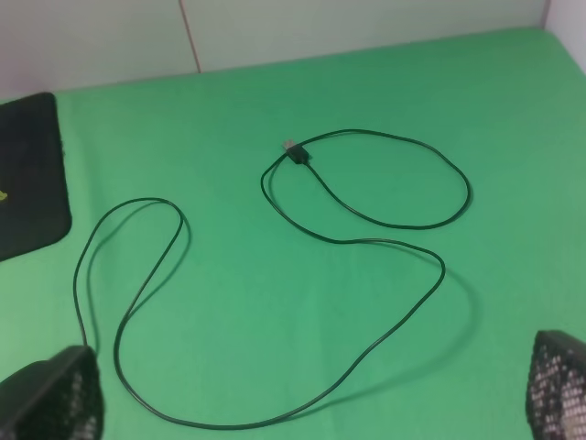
whats the distance to the USB plug from the gripper fingers
Say it as you would aloud. It may not be in the frame, in which case answer "can't see it".
Answer: Four hundred twelve millimetres
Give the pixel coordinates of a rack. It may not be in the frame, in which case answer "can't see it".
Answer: can't see it
